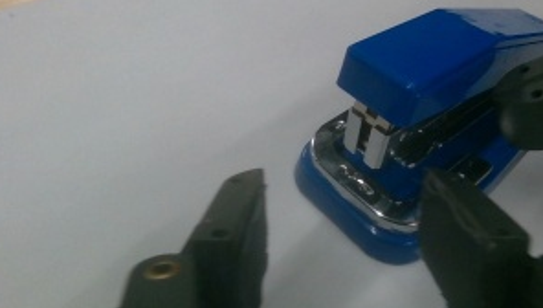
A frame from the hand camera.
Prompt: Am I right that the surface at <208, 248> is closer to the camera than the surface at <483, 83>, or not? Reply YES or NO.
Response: YES

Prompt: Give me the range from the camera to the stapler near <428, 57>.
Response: 4.0 inches

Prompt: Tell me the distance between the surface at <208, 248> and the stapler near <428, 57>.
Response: 2.9 inches

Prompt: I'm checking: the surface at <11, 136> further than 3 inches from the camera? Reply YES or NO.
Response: YES

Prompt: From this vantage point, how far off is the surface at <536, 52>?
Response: 5.0 inches

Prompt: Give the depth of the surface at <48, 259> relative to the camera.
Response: 5.2 inches

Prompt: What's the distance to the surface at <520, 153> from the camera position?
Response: 5.8 inches

